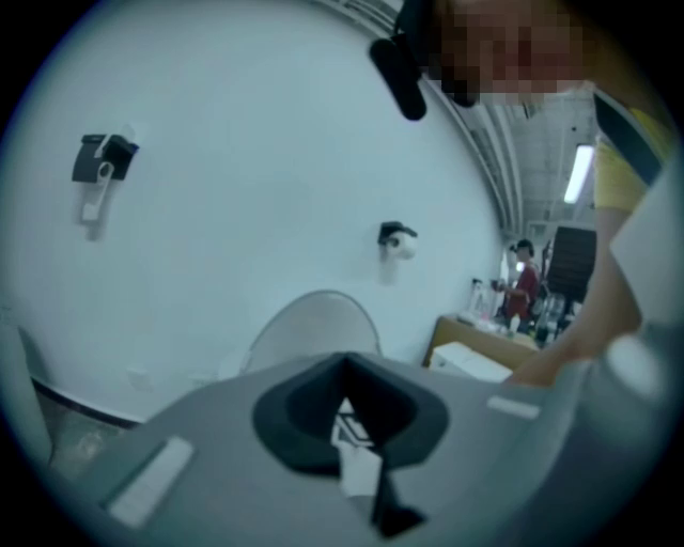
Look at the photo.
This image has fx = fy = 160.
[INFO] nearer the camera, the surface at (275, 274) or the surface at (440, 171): The surface at (275, 274).
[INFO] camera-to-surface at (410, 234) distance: 67 centimetres.
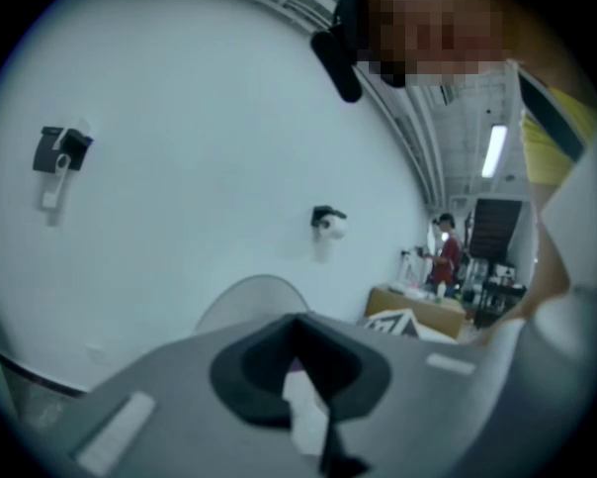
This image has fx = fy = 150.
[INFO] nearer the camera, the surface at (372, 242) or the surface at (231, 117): The surface at (231, 117).
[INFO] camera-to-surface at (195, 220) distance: 42 centimetres.
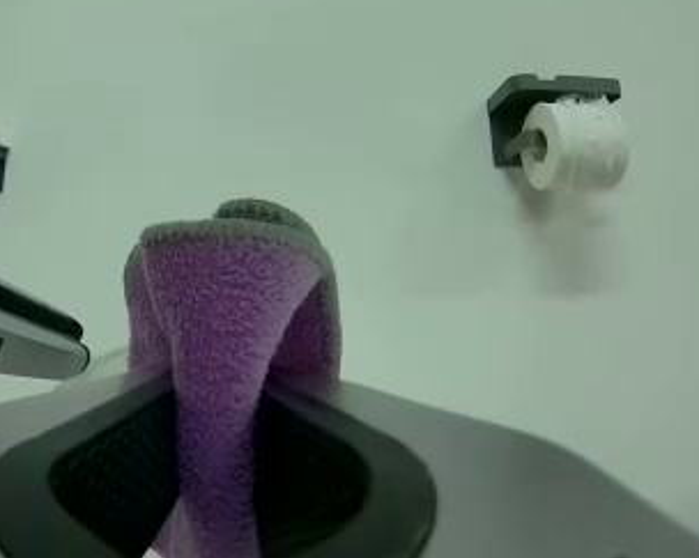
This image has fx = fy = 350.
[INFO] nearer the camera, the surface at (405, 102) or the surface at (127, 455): The surface at (127, 455).
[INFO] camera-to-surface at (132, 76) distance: 46 centimetres.
